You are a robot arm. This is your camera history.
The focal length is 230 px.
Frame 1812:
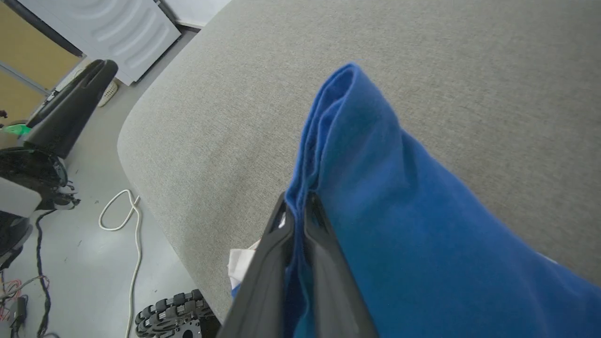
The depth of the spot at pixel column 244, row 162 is 25 centimeters.
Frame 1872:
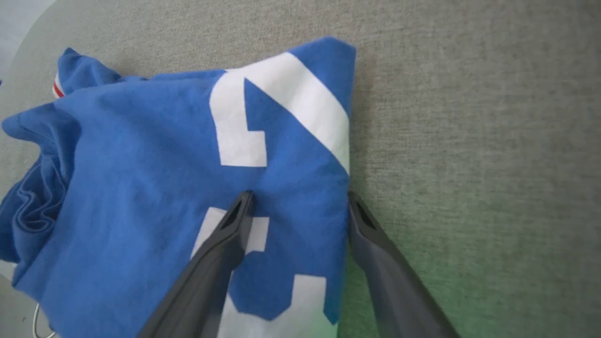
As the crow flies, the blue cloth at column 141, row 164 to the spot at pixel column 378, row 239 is 12 centimeters.
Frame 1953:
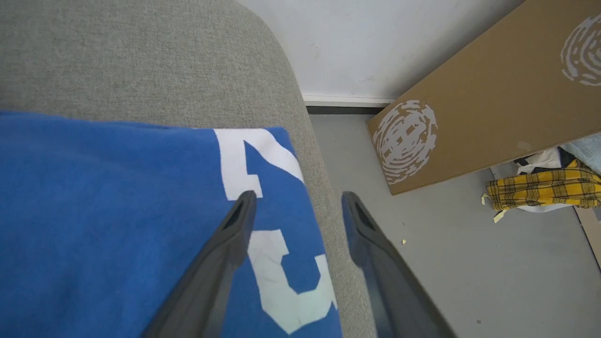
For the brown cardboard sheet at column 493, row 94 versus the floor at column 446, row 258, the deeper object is the floor.
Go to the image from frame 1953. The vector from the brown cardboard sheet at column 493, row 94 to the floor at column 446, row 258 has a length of 48 centimeters.
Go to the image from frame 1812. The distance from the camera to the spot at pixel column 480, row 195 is 15 centimeters.
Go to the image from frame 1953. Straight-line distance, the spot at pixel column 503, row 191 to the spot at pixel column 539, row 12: 66 centimeters.
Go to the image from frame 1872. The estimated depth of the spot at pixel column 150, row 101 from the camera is 12 centimeters.
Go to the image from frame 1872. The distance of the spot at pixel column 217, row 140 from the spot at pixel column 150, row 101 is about 4 centimeters.
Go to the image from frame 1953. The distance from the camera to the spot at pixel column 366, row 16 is 39 centimeters.
